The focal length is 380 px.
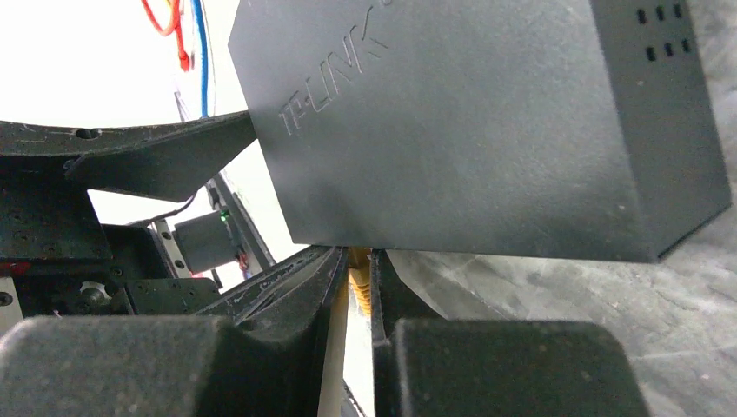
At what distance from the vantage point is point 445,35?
0.062 meters

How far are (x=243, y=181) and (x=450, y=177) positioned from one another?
1.070 feet

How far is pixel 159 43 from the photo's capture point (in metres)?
0.566

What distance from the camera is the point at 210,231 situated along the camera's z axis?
410 millimetres

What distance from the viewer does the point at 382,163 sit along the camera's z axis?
9.1 centimetres

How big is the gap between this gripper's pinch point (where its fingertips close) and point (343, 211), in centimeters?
3.5

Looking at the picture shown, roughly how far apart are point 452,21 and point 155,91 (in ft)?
2.165

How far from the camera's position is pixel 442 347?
0.032 meters

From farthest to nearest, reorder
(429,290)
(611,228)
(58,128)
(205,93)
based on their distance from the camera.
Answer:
(205,93) > (58,128) > (429,290) > (611,228)

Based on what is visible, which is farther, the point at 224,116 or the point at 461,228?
the point at 224,116

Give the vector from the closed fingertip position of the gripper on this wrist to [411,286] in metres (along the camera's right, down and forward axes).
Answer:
(0.020, 0.013, 0.002)

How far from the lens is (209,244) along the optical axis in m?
0.408

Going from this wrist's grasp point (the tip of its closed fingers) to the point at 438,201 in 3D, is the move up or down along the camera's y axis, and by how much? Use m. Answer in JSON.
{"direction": "up", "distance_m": 0.020}

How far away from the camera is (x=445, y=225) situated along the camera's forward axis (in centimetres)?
7.8

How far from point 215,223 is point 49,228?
26.7cm

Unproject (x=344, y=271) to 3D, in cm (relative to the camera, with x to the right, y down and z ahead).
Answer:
(-1.0, 2.1, 12.5)

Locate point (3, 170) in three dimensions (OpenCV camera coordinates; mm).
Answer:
(-148, -14, 148)

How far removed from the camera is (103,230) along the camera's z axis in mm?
191

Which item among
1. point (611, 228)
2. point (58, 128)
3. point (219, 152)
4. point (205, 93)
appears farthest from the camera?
point (205, 93)

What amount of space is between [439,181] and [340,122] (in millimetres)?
39

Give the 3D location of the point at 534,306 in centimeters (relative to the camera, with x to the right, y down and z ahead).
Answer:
(4.2, 2.6, 9.9)

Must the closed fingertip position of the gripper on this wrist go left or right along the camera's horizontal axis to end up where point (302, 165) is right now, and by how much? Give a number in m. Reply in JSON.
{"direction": "left", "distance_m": 0.021}

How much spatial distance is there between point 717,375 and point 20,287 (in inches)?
8.55

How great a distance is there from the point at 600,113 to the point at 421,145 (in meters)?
0.035

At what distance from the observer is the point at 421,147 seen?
7.6cm

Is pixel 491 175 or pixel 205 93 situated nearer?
pixel 491 175
